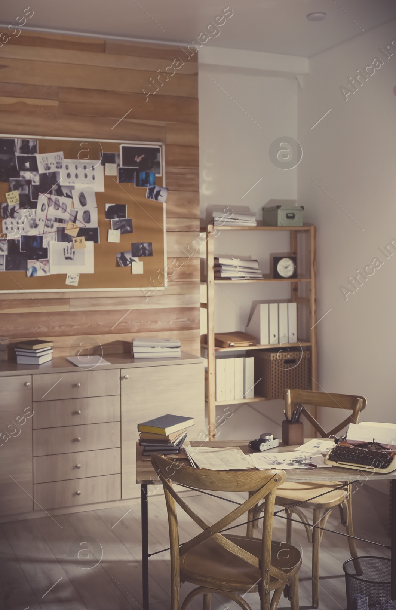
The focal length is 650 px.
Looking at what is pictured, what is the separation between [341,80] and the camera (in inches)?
172

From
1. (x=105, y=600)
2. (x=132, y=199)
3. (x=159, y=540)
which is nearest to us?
(x=105, y=600)

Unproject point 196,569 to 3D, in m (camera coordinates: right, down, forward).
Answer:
(-0.01, 0.87, 2.24)

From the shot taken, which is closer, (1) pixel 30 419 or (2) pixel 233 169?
(1) pixel 30 419

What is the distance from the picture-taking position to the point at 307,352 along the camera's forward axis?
4722 millimetres

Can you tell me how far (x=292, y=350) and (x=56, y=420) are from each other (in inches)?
71.0

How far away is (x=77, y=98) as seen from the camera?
406 centimetres

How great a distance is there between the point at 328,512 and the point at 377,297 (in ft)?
5.59

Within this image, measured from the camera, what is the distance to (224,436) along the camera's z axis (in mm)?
4800

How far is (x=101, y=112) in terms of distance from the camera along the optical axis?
4.13 meters

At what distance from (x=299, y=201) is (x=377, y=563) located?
273cm

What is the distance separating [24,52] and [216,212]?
64.9 inches

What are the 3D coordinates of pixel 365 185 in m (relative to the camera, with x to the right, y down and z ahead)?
(1.09, -0.78, 4.19)

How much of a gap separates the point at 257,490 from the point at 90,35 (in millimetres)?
3176

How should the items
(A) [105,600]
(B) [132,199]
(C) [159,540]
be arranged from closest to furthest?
(A) [105,600] → (C) [159,540] → (B) [132,199]

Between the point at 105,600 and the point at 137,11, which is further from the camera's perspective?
the point at 137,11

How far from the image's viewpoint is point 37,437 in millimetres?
3720

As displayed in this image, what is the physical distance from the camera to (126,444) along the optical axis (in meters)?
3.93

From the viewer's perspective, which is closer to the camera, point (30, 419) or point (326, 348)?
point (30, 419)

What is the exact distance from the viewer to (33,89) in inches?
155

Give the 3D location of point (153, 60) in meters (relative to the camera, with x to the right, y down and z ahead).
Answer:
(-0.30, -1.65, 4.25)

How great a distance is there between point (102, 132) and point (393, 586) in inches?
119

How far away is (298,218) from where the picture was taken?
4.65m
